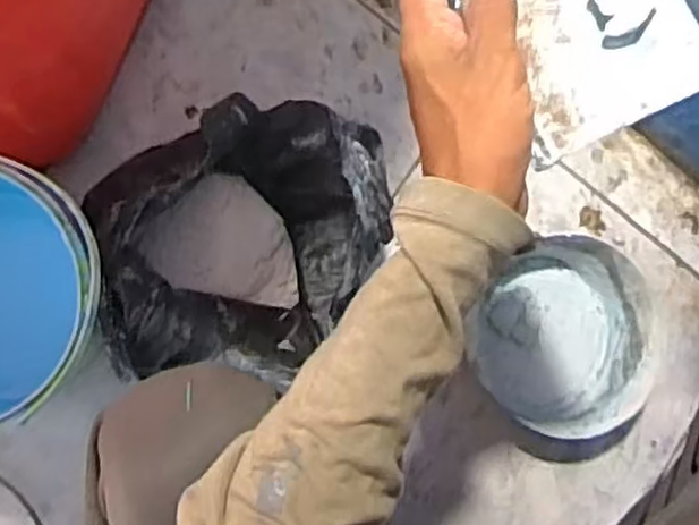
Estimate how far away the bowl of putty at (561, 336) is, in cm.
77.2
